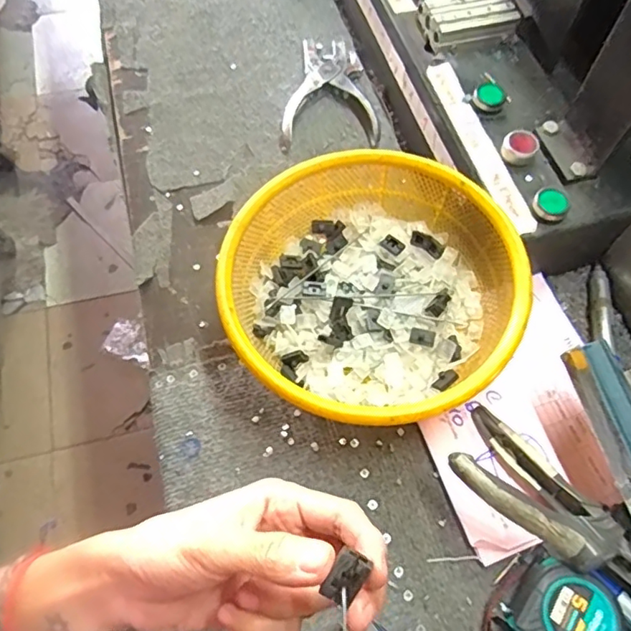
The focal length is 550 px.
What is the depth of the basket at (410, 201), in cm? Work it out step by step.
Edge pixels: (215, 287), (532, 287)
Real span parallel to the image plane ≈ 26.0 cm
Span in the image = 532 - 215 = 317 px
Distance from the camera = focal length × real span / span in the image = 550 × 26.0 / 317 = 45.1 cm
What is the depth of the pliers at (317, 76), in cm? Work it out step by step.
Edge pixels: (304, 39), (376, 147)
Real span parallel to the image plane ≈ 13.9 cm
Span in the image = √((376 - 304)² + (147 - 39)²) = 130 px
Distance from the camera = focal length × real span / span in the image = 550 × 13.9 / 130 = 58.8 cm
